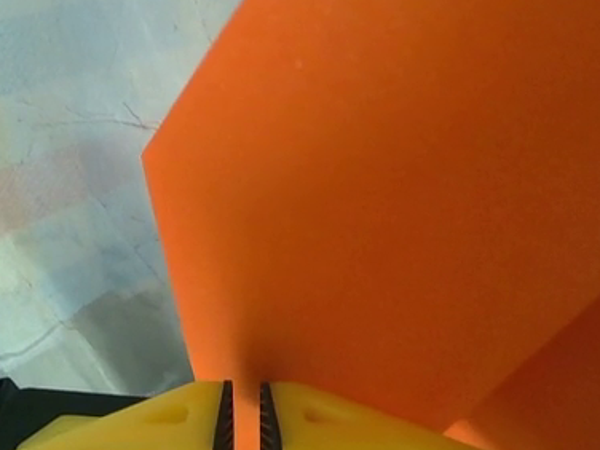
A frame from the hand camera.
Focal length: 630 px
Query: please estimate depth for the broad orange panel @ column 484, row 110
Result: I'd estimate 0.055 m.
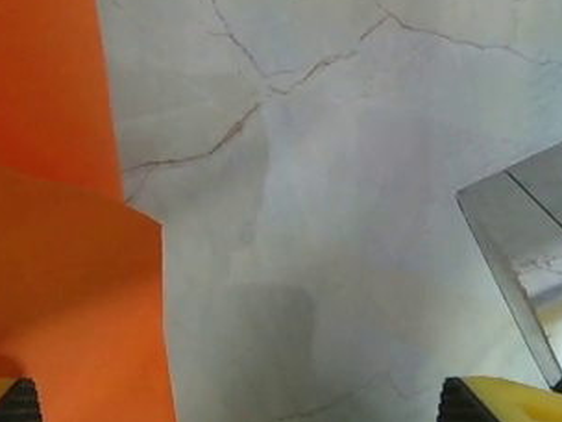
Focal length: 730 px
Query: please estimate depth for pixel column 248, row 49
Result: I'd estimate 0.113 m.
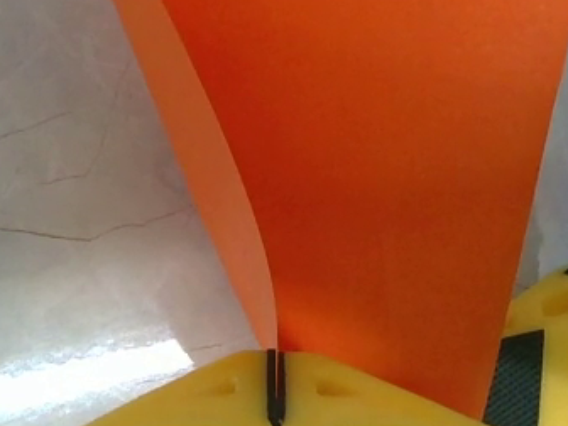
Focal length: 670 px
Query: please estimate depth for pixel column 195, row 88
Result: I'd estimate 0.108 m.
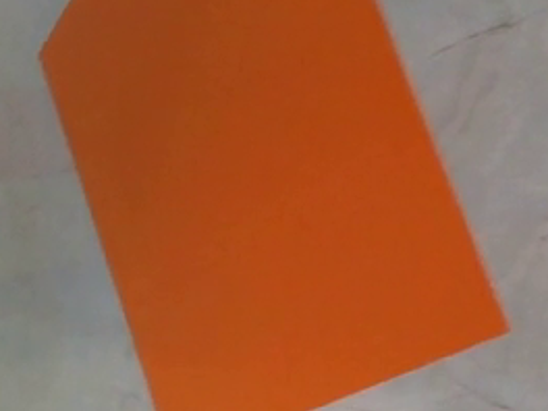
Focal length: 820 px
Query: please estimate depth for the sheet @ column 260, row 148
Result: I'd estimate 0.263 m.
